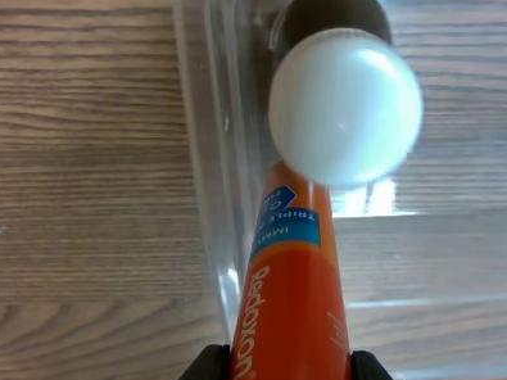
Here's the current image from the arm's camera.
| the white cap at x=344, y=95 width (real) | 2.9 centimetres. |
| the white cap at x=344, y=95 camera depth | 7.5 centimetres. |
